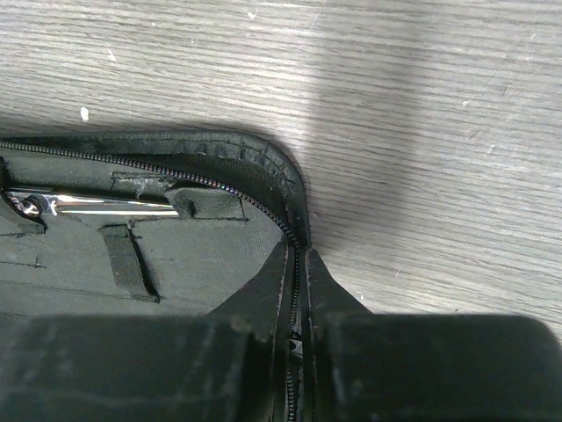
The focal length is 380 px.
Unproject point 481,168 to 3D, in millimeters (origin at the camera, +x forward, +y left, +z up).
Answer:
(117, -64, 14)

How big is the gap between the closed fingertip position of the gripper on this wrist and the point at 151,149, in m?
0.070

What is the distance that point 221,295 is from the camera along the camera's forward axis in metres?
0.175

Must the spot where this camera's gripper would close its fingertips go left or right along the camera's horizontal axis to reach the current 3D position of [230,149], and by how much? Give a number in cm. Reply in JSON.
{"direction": "left", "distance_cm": 2.5}

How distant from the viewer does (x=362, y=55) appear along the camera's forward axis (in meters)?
0.113

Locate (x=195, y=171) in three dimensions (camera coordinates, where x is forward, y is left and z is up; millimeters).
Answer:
(142, 31, 14)

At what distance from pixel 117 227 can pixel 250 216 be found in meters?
0.065

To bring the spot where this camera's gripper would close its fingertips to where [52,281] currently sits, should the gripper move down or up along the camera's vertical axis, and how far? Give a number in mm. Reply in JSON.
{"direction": "down", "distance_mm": 20}

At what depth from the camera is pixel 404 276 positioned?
0.145 meters

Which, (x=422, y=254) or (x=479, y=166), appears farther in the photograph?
(x=422, y=254)

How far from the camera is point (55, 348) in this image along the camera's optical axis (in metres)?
0.034

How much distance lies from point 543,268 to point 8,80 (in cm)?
21.8

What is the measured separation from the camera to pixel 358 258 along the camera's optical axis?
0.148 meters

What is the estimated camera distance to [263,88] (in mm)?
128

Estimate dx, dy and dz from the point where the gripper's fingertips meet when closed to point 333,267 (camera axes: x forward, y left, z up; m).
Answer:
(0.004, -0.014, -0.006)

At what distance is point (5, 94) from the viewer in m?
0.165

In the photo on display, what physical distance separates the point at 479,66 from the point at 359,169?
0.156 feet

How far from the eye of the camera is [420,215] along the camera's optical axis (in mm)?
131

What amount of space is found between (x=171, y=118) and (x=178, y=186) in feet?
0.085

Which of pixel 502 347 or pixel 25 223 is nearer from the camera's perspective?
pixel 502 347

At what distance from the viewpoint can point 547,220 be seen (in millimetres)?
117

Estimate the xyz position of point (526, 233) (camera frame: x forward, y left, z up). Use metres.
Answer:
(0.121, -0.082, -0.008)

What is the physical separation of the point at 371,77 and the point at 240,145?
0.051 metres

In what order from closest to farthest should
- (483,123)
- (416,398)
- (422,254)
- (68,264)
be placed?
(416,398), (483,123), (422,254), (68,264)

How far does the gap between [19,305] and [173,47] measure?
187 millimetres

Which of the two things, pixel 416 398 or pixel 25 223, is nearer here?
pixel 416 398

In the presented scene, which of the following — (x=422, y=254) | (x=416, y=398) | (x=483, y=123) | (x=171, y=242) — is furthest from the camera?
(x=171, y=242)
